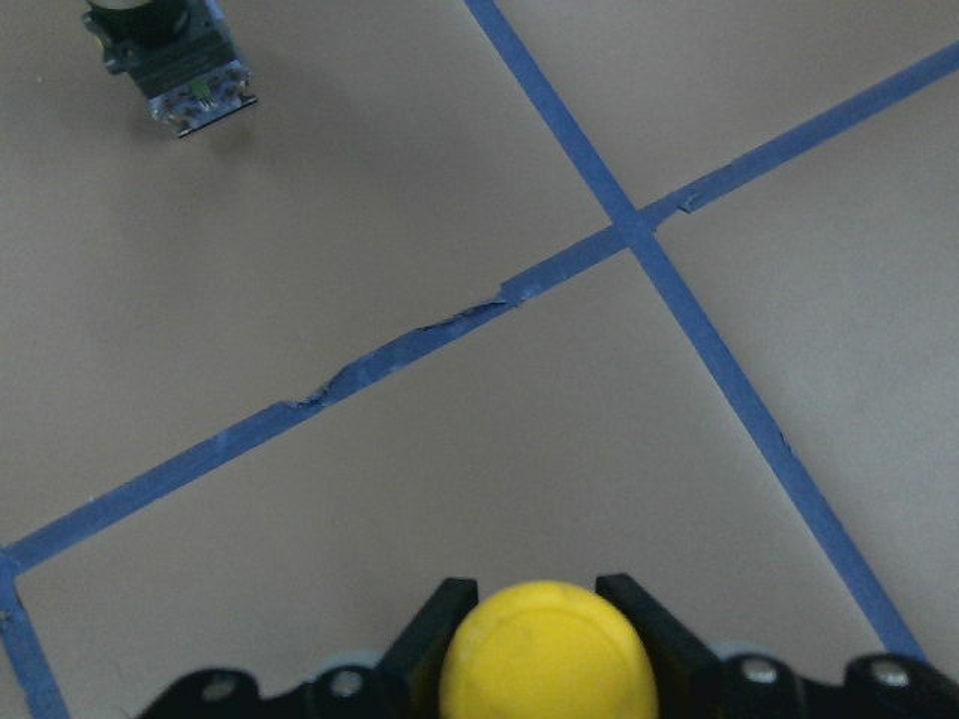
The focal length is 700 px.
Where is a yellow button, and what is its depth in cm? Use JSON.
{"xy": [544, 650], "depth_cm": 12.7}
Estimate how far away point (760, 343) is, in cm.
23.8
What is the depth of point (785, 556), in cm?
22.2
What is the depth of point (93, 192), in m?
0.25
